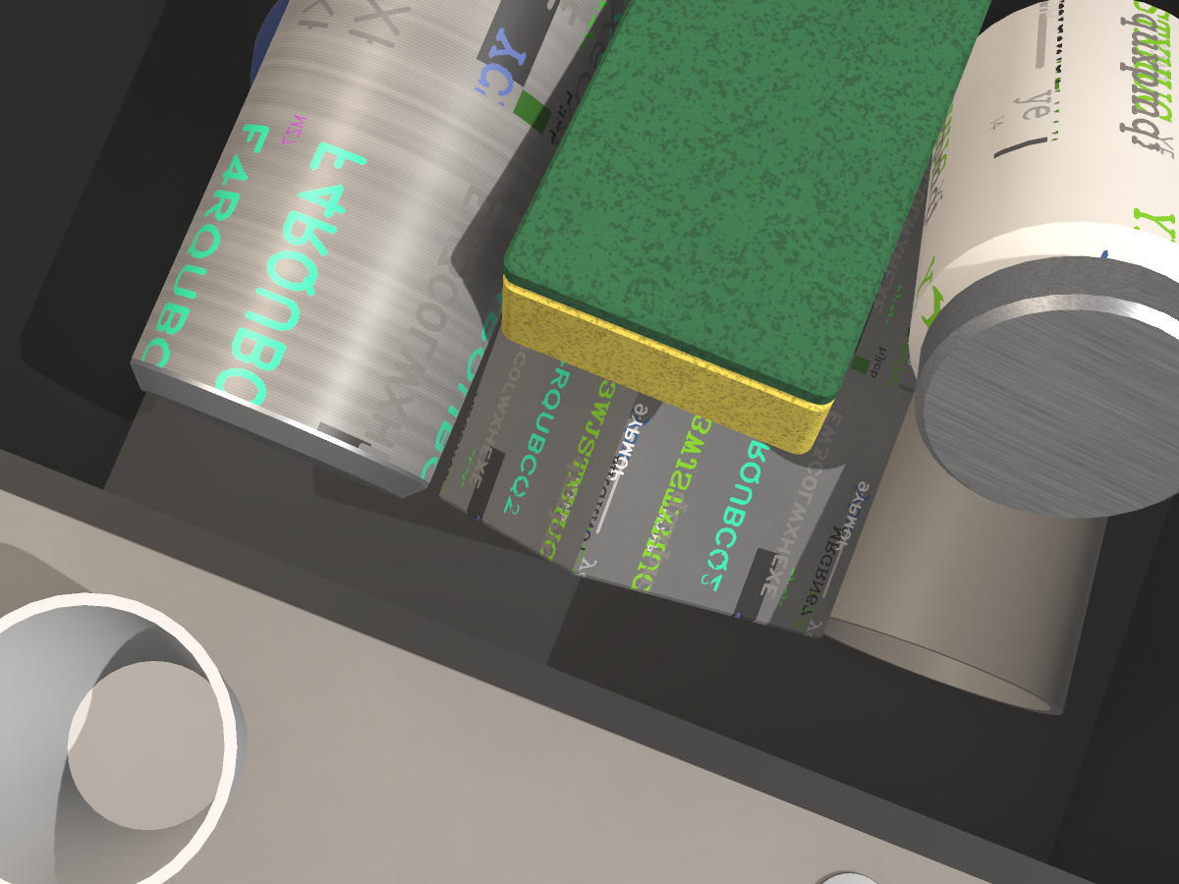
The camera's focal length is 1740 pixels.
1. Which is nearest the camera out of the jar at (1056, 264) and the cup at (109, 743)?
the jar
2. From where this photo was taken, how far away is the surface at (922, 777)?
0.491 metres
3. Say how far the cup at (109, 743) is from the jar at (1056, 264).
0.300 metres
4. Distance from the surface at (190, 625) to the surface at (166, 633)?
0.070 metres
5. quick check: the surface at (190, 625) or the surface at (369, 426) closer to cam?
the surface at (369, 426)
